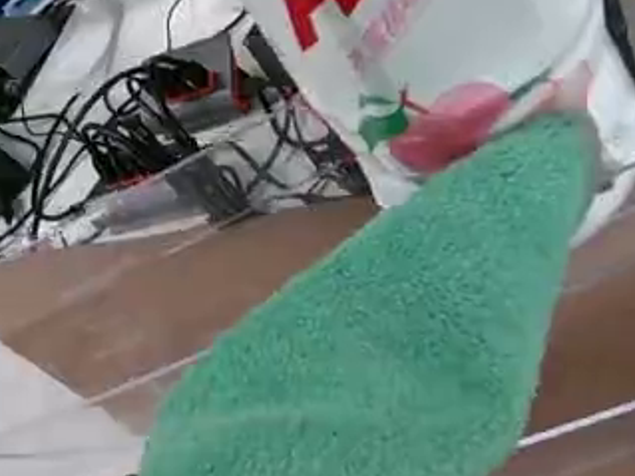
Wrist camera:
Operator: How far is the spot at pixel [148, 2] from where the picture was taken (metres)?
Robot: approximately 0.821 metres
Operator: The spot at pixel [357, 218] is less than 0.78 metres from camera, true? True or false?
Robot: true
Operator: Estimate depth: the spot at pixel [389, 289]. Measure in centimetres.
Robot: approximately 14.3 centimetres
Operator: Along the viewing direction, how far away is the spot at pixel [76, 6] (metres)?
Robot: approximately 0.895 metres
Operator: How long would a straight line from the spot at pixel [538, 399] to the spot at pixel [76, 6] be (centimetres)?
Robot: approximately 73.9 centimetres
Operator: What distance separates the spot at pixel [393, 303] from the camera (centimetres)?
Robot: approximately 14.2 centimetres
